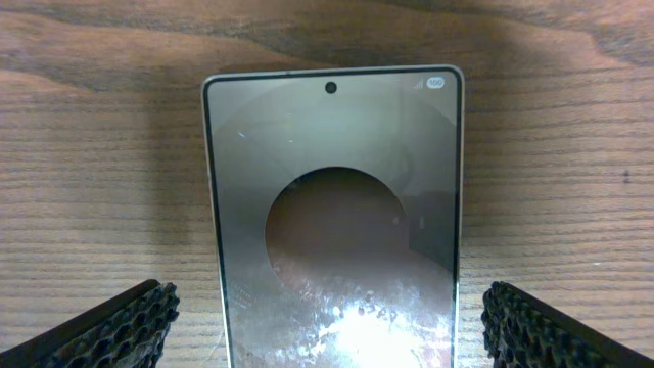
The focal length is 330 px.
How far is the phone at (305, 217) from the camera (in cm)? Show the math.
Physical span ~ 7.4 cm
Edges: (214, 219), (460, 215)
Span in pixels = sqrt((460 - 214)**2 + (219 - 215)**2) = 246 px
Depth = focal length * physical span / span in pixels = 330 * 7.4 / 246 = 9.9 cm
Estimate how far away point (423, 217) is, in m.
0.100
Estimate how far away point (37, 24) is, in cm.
10.2
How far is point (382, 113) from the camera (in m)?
0.094
